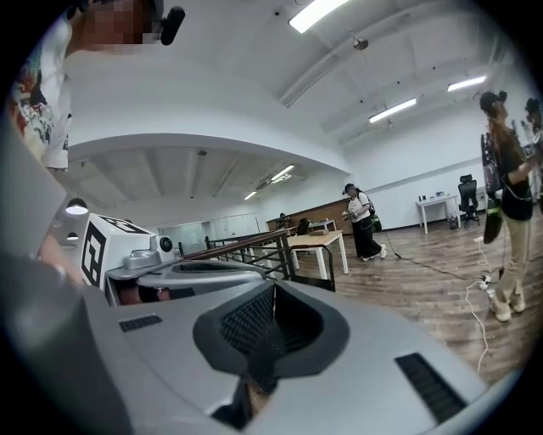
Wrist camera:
range offset the point at <301, 223> behind the point at <308, 158> = 1.31 m
greater camera distance (the point at <368, 144>, the point at <193, 267>) = the point at <368, 144>
the point at <349, 266> range from camera = 2.15 m
distance the point at <193, 267> to the point at <308, 158> = 2.53 m
camera range to the point at <280, 169> = 4.89 m
the point at <188, 131> depth value = 1.00 m
